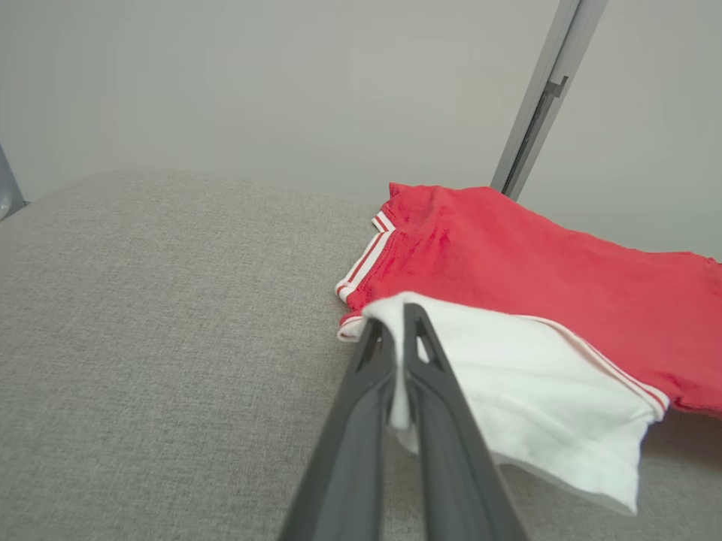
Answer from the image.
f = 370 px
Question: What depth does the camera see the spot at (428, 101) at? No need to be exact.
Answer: approx. 26 in

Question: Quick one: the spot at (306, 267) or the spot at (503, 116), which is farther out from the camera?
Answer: the spot at (503, 116)

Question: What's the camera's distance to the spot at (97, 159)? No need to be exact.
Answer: approx. 31 in

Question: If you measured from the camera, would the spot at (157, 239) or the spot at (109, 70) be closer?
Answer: the spot at (157, 239)

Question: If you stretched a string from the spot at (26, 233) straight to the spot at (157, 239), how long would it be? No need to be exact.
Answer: approx. 4 in

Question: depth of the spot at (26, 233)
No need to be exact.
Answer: approx. 12 in

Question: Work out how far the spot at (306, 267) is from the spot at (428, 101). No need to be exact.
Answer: approx. 20 in

